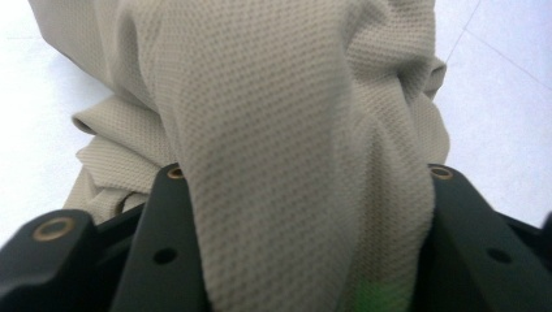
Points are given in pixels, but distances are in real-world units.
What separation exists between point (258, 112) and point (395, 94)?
0.037 metres

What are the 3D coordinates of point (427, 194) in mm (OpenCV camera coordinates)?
(35, 9, 64)

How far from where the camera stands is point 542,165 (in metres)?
0.148

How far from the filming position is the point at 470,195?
0.069 m

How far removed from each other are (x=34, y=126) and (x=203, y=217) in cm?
10.5

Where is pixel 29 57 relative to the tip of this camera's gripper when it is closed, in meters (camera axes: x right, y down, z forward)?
(-0.109, -0.037, 0.011)

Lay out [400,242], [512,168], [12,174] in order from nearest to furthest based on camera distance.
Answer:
[400,242]
[12,174]
[512,168]

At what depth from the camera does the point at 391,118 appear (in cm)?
6.8

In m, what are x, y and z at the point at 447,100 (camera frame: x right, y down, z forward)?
(0.089, -0.029, 0.146)

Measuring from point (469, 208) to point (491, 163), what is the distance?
0.103 meters

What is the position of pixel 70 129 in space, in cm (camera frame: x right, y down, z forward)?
(-8.5, -1.1, 11.6)

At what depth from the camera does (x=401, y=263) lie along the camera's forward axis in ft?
0.206

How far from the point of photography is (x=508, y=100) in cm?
15.3

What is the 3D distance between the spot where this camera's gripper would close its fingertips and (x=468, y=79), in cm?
11.3

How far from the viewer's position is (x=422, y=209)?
6.3 cm

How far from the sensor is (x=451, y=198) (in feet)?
0.222

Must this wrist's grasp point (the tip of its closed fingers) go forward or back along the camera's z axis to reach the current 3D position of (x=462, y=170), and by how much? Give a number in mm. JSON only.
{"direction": "forward", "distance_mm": 31}

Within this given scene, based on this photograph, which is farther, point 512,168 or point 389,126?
point 512,168

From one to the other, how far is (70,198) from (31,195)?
0.052 feet

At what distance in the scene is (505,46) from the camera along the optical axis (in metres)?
0.160

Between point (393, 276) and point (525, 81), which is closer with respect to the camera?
point (393, 276)

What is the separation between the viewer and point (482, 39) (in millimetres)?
158

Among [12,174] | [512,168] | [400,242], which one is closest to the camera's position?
[400,242]

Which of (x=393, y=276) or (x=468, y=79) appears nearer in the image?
(x=393, y=276)

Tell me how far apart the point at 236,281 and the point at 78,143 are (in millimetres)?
102

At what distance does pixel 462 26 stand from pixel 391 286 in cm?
16.0

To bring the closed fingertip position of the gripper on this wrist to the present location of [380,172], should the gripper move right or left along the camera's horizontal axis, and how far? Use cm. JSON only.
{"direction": "right", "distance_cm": 1.9}
